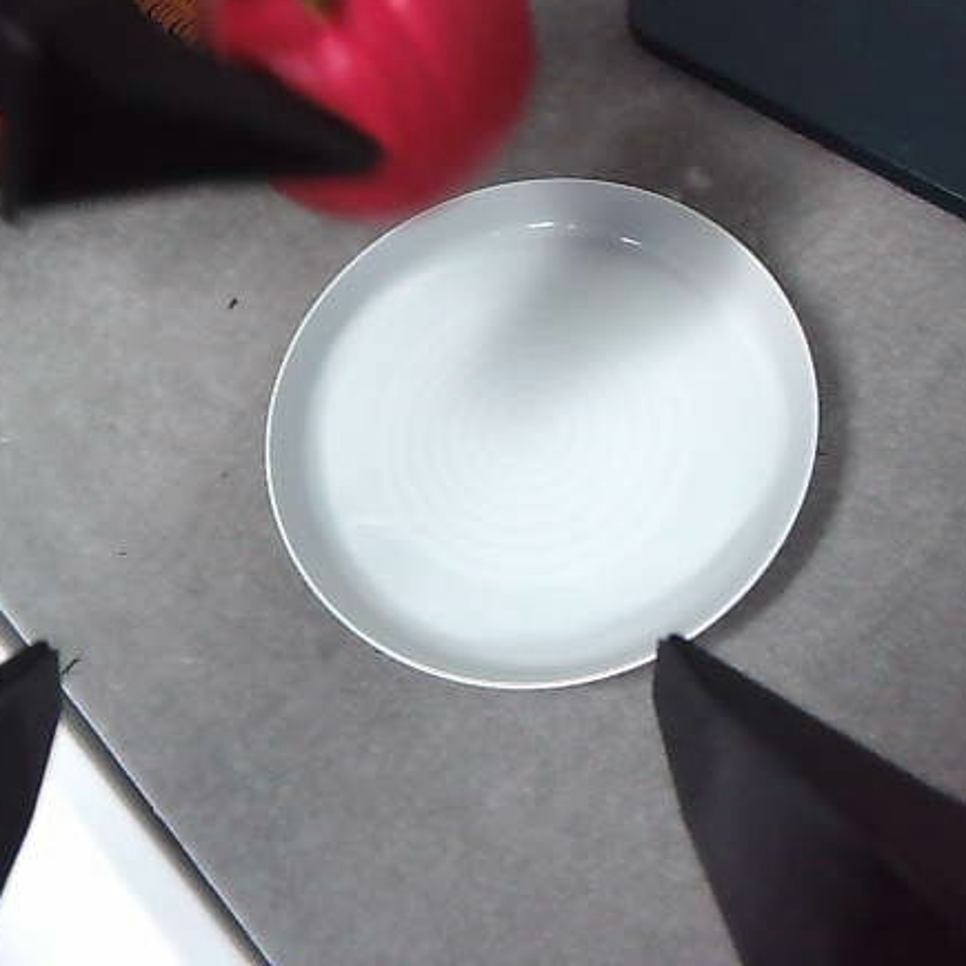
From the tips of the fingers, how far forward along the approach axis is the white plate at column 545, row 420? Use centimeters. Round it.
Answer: approx. 22 centimeters
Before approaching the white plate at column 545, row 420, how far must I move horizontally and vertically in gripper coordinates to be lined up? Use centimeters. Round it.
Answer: right: 7 centimeters and down: 5 centimeters
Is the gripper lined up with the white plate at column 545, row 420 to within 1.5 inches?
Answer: no
